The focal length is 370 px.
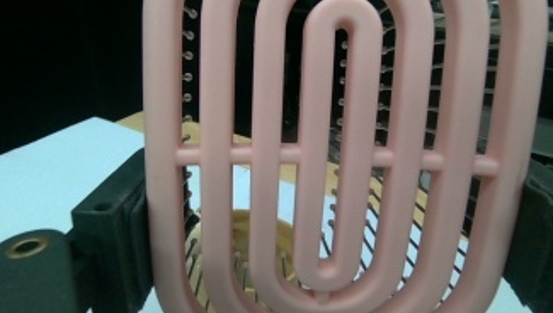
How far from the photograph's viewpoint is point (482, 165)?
0.072 m

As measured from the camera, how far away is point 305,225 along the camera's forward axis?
7.3 centimetres

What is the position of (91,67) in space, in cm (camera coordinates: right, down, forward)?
(-61.3, -29.7, 124.3)

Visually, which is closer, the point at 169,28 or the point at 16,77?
the point at 169,28

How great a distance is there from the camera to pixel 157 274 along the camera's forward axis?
7.7 centimetres

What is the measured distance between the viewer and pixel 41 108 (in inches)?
45.36

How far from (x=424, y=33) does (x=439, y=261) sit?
0.045m

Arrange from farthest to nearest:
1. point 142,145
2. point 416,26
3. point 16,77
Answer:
point 16,77 → point 142,145 → point 416,26

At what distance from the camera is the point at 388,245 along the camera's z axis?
74mm

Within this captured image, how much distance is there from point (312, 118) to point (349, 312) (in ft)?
0.140

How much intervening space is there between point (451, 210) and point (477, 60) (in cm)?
2.9

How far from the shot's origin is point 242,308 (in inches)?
3.08

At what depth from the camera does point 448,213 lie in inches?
2.86

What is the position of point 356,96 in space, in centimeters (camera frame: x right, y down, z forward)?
(1.5, -1.1, 6.8)

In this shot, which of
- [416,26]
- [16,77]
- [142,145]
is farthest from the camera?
[16,77]

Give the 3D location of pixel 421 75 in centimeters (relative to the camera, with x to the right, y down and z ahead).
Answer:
(2.7, -1.5, 6.7)

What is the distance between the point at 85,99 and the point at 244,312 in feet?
4.469

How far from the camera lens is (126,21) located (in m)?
1.291

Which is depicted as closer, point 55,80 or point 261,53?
point 261,53

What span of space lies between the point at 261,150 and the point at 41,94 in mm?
1299

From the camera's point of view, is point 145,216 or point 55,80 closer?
point 145,216

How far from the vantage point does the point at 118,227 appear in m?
0.068
